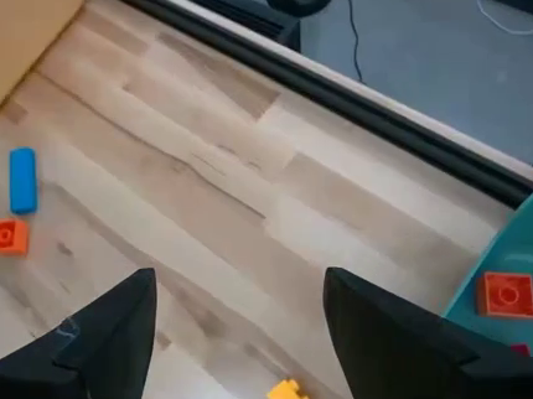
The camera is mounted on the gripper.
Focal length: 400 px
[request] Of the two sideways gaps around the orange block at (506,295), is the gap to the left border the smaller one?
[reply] No.
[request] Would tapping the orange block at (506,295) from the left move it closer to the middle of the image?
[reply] No.
